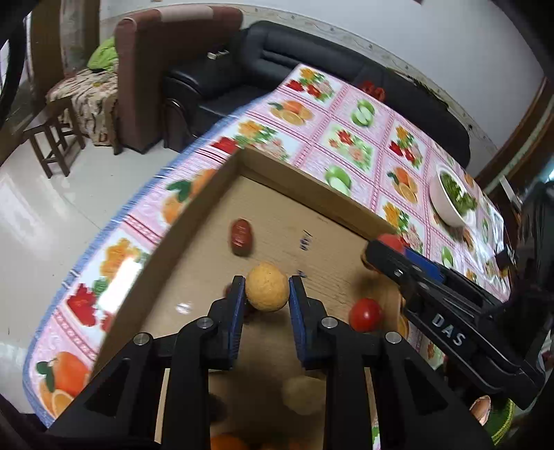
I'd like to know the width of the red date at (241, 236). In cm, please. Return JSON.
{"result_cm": 2}
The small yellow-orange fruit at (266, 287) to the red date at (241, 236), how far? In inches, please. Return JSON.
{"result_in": 3}
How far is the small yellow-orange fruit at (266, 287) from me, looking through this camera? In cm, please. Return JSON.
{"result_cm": 11}
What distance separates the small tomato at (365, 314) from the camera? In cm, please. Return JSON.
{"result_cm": 16}
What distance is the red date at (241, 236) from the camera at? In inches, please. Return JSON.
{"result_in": 7}
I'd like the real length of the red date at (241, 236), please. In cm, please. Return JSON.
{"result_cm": 3}
